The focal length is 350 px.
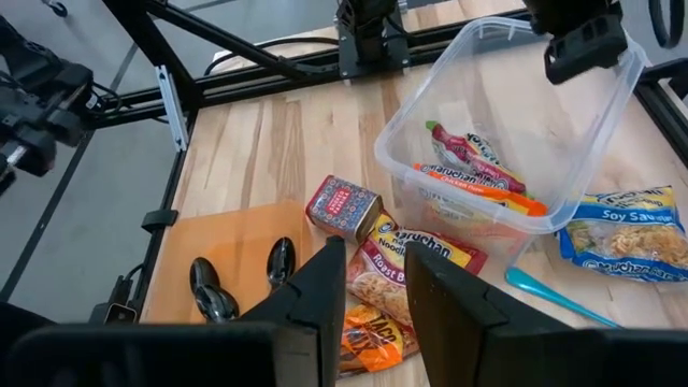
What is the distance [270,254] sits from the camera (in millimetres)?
464

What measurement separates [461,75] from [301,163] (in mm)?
311

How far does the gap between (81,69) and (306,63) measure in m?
0.448

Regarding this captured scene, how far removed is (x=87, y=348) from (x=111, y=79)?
3136mm

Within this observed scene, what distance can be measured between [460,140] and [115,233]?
6.046ft

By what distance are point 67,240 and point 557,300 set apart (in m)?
2.142

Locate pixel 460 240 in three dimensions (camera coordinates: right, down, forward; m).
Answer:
(0.130, 0.050, 0.393)

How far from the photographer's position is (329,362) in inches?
2.97

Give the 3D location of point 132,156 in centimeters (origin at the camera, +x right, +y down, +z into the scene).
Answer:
(-121.8, -22.5, 200.6)

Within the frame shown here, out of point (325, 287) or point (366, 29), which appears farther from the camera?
point (366, 29)

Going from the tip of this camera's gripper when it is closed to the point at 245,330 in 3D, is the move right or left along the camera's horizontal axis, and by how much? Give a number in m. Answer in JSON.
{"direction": "left", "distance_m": 0.020}

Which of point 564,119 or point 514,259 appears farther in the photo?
point 564,119

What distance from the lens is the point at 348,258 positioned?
0.454m

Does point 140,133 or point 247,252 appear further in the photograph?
point 140,133

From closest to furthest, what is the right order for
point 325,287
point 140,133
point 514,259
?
point 325,287 → point 514,259 → point 140,133

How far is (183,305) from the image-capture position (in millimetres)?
468

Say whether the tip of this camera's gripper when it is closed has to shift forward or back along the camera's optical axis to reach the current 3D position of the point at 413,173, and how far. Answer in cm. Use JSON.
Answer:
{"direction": "forward", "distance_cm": 22.9}

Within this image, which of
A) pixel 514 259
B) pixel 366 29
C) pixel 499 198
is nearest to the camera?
pixel 499 198

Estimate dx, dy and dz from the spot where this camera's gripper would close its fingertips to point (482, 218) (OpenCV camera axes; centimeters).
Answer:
(12.0, 0.3, 22.2)

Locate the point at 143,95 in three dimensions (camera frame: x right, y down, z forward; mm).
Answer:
(-423, -211, 733)

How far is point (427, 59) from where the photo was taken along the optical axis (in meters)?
0.624

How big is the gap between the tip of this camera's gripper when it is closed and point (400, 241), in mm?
292

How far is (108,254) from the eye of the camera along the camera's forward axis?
1657mm

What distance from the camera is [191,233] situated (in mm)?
482

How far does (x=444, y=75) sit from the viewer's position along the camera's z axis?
0.411 metres

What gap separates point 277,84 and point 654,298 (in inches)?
24.69

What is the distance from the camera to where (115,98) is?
74.7 centimetres
